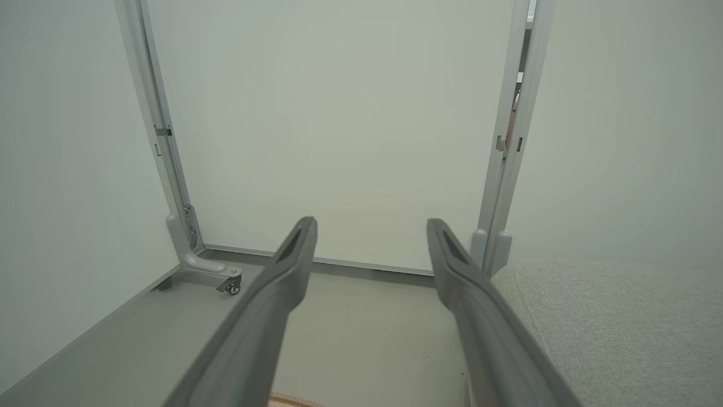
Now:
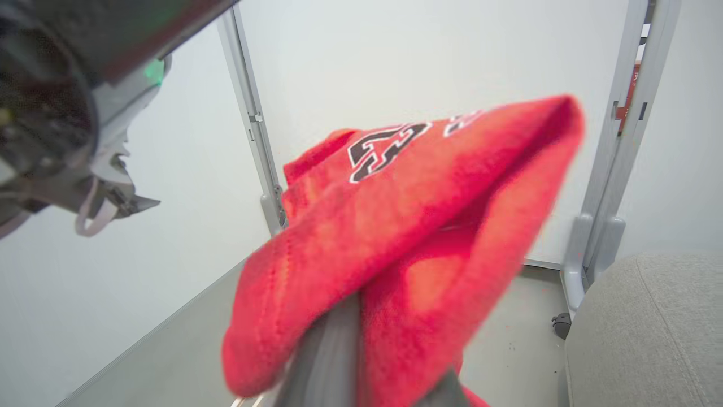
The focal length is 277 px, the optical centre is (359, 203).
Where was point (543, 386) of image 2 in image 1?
[451, 389]
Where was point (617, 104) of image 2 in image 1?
[500, 138]
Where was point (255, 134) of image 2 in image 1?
[163, 149]
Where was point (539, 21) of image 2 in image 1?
[439, 64]
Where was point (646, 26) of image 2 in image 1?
[520, 74]
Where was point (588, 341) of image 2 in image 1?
hidden
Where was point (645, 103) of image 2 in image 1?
[521, 138]
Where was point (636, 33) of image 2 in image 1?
[513, 79]
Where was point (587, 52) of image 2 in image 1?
[476, 94]
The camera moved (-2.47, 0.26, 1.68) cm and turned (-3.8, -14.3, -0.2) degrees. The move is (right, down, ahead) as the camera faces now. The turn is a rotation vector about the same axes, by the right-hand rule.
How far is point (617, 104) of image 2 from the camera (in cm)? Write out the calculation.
Match in image 1: (500, 138)
Lens distortion: too large to triangulate
Depth by eye ≈ 55.0 cm
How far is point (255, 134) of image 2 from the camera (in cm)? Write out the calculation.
Match in image 1: (163, 149)
Lens distortion: small
Corrected for the turn = (163, 149) rotated by (3.8, 14.3, 0.2) degrees = (251, 137)
Shift in x = 251 - 255 = -4 px, too small to triangulate
Depth by eye ≈ 90.7 cm
